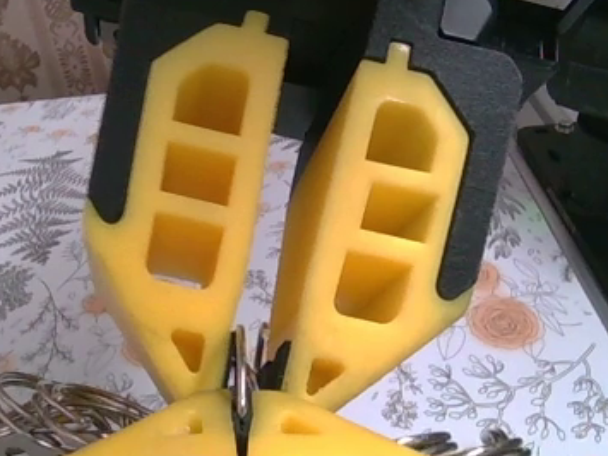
depth reading for the spot at (184,367): 9.9 cm.
the spot at (432,328) ↔ the spot at (184,367) distance: 3.8 cm.
d(the spot at (590,83), the spot at (574,55)): 1.7 cm.
